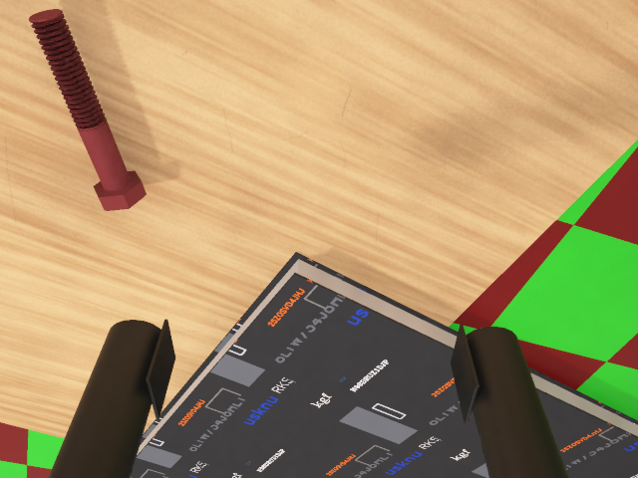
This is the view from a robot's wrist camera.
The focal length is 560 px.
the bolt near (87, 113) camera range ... 14.2 cm.
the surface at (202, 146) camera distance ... 15.8 cm.
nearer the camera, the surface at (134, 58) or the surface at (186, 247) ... The surface at (134, 58).
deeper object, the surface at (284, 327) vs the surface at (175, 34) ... The surface at (284, 327).
